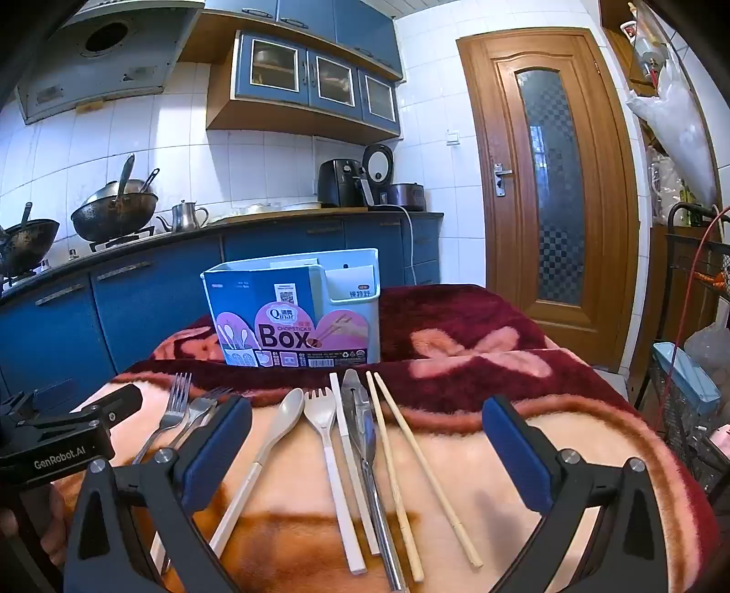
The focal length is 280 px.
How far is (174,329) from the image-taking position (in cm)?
59.3

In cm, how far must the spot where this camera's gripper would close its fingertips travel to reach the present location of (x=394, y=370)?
13.6

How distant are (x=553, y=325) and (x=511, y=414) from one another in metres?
1.477

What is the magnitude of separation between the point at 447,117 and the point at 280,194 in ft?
3.427

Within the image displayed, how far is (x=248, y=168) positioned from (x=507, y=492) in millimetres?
1446

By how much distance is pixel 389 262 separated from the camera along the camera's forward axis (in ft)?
4.051

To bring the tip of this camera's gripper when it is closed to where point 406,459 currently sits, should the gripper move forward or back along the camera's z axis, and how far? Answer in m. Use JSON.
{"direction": "forward", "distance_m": 0.026}

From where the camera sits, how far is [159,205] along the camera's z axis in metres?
0.851

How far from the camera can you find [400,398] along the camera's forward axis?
0.712 feet

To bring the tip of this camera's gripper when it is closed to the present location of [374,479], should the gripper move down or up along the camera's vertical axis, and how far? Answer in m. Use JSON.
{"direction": "down", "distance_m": 0.054}

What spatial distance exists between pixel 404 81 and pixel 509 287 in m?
1.446

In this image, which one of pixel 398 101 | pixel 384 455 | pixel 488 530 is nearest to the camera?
pixel 488 530

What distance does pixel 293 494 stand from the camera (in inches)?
5.19

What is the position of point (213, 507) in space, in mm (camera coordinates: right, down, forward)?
(-87, 109, 115)

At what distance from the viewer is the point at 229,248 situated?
68.4 cm

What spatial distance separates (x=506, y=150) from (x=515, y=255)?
1.842 ft

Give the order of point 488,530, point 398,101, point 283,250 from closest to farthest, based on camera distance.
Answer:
1. point 488,530
2. point 283,250
3. point 398,101

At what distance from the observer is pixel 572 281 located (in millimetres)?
1127

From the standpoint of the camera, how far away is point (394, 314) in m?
0.424

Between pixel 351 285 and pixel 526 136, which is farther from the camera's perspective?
pixel 526 136

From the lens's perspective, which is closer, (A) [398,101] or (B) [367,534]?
(B) [367,534]

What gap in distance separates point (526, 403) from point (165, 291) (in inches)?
29.14

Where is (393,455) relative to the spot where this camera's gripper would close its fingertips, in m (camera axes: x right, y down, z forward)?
(0.016, 0.050, 0.030)

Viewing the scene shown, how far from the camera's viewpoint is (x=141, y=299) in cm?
51.4

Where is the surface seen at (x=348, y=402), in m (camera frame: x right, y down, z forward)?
(-0.014, 0.067, 0.211)

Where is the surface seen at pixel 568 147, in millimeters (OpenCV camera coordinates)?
(990, -827, 906)

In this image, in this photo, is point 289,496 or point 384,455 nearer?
point 289,496
